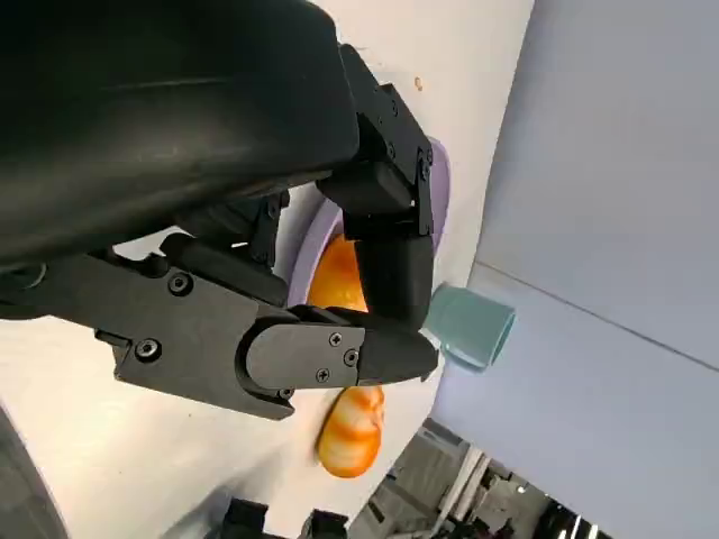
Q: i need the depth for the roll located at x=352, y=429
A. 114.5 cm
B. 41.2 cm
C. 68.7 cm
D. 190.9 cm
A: B
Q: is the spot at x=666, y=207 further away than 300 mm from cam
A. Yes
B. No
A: A
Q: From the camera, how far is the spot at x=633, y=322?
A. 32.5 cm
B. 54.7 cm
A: B
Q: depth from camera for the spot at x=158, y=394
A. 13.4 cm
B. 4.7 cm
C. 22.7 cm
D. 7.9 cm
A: C
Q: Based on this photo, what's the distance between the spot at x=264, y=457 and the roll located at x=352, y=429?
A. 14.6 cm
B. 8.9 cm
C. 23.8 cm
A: B
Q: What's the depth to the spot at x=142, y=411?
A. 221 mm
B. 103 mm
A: A
